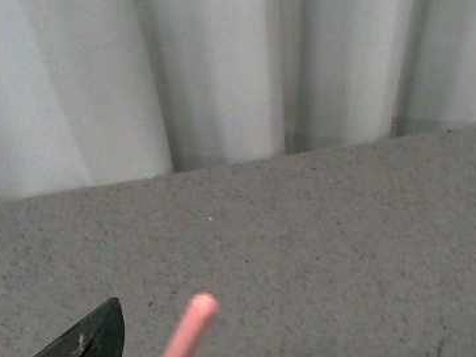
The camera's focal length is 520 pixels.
1. how far forward along the gripper's axis is the pink chopstick relative to the finger tips
Answer in centimeters. Return JSON.
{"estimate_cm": 3.9}
2. To center the gripper on the pink chopstick, go left or right? Return JSON.
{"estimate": "left"}
